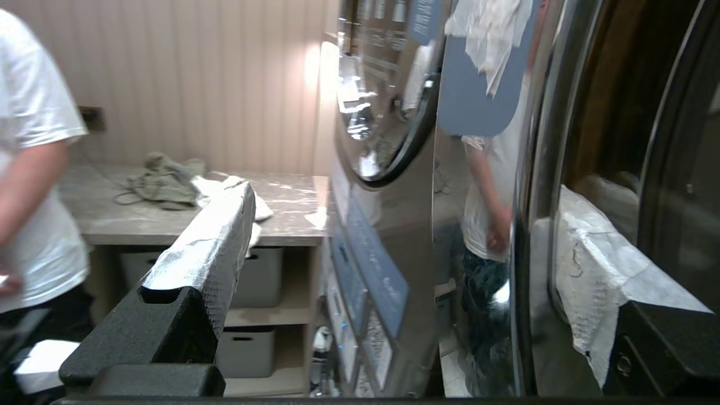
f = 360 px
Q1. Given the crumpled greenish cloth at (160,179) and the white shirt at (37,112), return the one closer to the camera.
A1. the white shirt

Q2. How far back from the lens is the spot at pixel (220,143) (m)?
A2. 1.42 m

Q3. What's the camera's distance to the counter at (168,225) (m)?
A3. 1.10 m

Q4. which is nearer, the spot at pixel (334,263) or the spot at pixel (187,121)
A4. the spot at pixel (334,263)

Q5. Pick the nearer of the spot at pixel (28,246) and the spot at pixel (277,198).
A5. the spot at pixel (28,246)

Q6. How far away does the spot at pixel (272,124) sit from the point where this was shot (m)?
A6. 1.43 m

